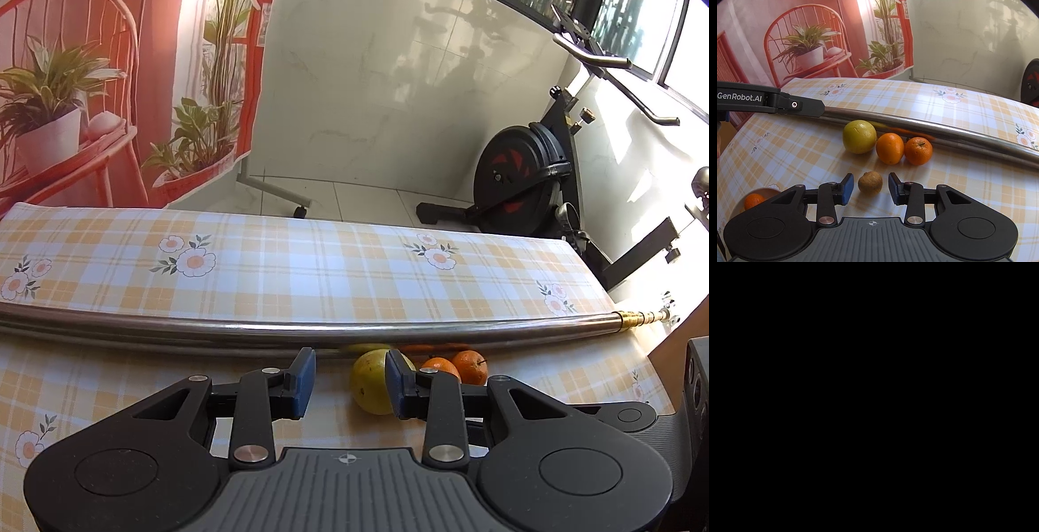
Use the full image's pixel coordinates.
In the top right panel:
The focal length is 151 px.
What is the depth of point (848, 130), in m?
0.196
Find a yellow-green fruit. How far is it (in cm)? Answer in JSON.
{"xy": [859, 136], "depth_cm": 19.1}
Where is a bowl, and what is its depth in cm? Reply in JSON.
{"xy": [760, 191], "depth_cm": 17.0}
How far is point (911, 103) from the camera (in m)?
0.271
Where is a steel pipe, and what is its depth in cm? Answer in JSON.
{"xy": [948, 129], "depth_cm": 17.7}
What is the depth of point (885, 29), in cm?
72.9
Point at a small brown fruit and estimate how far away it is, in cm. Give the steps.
Location: (870, 183)
Edges: (862, 193), (879, 174)
Span in pixels = √((879 - 862)² + (193 - 174)²) = 25 px
Real span ≈ 2.9 cm
Depth = focal length × real span / span in pixels = 151 × 2.9 / 25 = 17.5 cm
